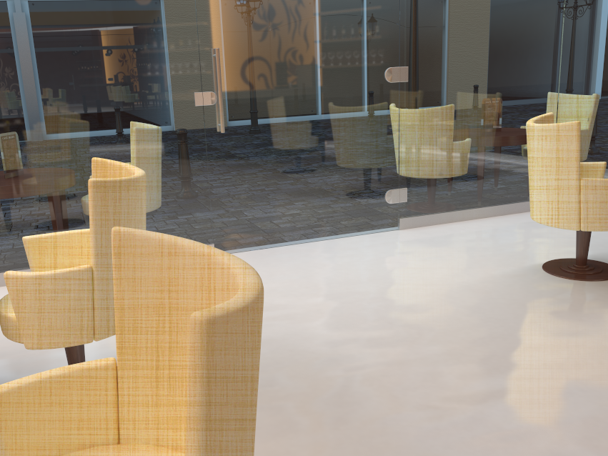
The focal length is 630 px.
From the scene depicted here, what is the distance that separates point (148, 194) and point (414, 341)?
2336mm

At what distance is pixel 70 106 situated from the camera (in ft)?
14.1

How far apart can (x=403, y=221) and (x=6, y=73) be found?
3.27 m

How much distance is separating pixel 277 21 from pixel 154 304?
11.8 feet

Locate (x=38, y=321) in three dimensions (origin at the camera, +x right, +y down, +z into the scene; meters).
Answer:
(-1.04, 0.37, 2.43)

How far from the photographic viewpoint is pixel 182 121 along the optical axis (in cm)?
461

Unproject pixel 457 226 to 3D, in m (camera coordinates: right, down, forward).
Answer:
(1.33, -0.01, 5.54)

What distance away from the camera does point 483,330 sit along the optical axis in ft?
11.1

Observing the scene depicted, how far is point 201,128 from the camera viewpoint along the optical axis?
184 inches

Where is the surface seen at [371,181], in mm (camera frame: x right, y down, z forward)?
(557, -388, 5305)

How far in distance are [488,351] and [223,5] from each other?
3.00 m

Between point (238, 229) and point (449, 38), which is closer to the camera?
point (238, 229)

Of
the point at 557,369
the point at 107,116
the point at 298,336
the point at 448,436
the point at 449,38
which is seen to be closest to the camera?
the point at 448,436

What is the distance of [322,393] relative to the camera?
9.11 ft

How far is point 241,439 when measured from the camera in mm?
1153

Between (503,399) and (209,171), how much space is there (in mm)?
2839

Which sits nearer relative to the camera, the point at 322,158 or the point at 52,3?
the point at 52,3

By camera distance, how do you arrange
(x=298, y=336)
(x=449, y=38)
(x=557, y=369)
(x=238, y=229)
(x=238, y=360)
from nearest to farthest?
1. (x=238, y=360)
2. (x=557, y=369)
3. (x=298, y=336)
4. (x=238, y=229)
5. (x=449, y=38)

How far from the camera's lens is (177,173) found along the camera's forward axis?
468cm

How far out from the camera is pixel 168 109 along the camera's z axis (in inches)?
179

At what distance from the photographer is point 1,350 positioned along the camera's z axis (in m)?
3.32

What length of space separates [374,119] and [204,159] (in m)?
1.45

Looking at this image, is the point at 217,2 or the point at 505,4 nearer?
the point at 217,2
